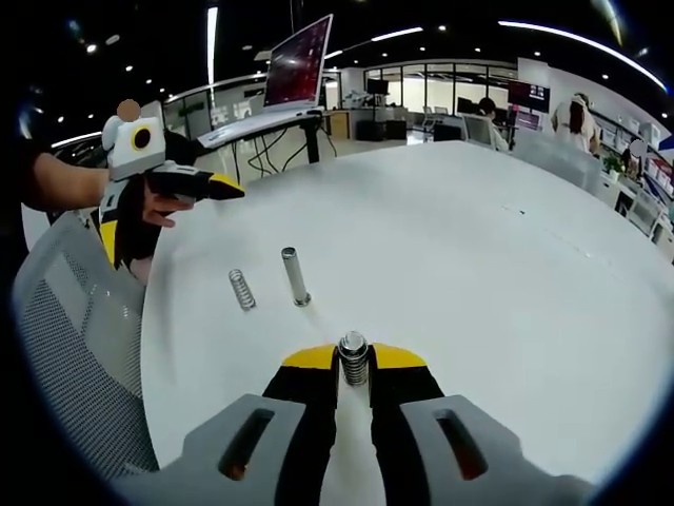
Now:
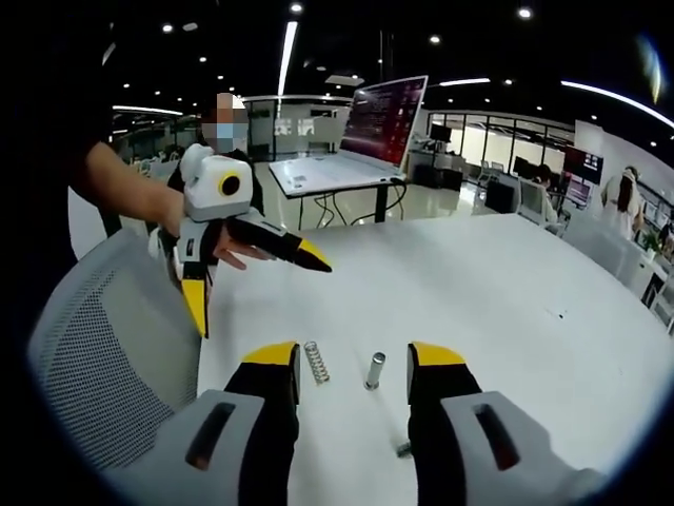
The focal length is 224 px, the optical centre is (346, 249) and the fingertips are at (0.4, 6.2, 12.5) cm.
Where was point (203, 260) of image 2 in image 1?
[120, 208]
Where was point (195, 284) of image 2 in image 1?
[109, 225]
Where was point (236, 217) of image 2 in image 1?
[153, 170]
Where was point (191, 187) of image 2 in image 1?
[110, 152]
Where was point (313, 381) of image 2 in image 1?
[239, 309]
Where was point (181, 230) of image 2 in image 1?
[105, 192]
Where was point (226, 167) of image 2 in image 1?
[137, 122]
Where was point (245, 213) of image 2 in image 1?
[162, 165]
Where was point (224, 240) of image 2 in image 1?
[149, 200]
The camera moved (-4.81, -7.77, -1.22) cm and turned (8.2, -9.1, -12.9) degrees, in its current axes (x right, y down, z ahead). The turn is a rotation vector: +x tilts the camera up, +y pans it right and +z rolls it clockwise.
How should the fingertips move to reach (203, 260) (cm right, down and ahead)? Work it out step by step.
In image 1: (120, 208)
Lens distortion: too large to triangulate
Depth ≈ 17.7 cm
Right of the camera ≈ -13.2 cm
Down from the camera ≈ 1.1 cm
Offset = (right, down, depth) - fingertips = (-13.2, 1.1, 17.7) - (0.4, 6.2, 12.5) = (-13.6, -5.1, 5.2) cm
Would closing now pinch that exact spot? no
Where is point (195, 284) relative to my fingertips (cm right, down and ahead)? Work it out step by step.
In image 1: (109, 225)
Lens distortion: too large to triangulate
Depth ≈ 15.7 cm
Right of the camera ≈ -12.8 cm
Down from the camera ≈ 3.0 cm
Offset = (right, down, depth) - fingertips = (-12.8, 3.0, 15.7) - (0.4, 6.2, 12.5) = (-13.2, -3.2, 3.2) cm
Would closing now pinch that exact spot? no
